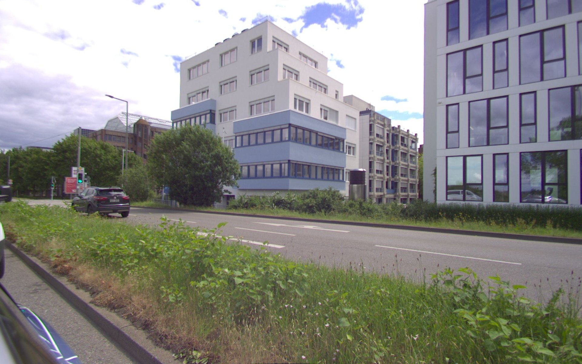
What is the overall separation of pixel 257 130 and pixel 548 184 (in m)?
25.4

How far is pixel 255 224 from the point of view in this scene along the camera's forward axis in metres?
13.0

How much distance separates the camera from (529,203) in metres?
17.9

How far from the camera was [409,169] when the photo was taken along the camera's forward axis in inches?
2865

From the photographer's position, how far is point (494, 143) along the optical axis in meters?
19.2

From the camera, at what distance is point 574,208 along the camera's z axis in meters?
16.0

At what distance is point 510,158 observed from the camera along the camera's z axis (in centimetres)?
1847

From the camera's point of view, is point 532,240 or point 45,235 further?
point 532,240

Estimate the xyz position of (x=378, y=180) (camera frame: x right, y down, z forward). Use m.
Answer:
(18.32, -0.04, 60.02)

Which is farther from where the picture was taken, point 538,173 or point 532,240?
point 538,173

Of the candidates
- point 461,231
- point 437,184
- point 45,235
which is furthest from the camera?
point 437,184

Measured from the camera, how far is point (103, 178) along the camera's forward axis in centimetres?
6406

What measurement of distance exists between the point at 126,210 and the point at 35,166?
72.5m

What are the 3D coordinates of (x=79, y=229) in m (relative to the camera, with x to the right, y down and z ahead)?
(-5.05, 1.16, 7.39)

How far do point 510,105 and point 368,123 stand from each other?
40.1 metres

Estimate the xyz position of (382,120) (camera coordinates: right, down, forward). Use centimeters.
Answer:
(1990, -1214, 6237)

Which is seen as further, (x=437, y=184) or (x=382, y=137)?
(x=382, y=137)

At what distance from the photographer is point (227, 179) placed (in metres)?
21.7

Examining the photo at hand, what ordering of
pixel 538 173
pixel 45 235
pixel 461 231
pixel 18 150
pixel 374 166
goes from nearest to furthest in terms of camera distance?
1. pixel 45 235
2. pixel 461 231
3. pixel 538 173
4. pixel 374 166
5. pixel 18 150

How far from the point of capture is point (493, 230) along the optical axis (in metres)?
9.31

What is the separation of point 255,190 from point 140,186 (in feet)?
40.6

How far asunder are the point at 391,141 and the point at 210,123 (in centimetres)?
4421

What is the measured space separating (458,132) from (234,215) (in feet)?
52.0
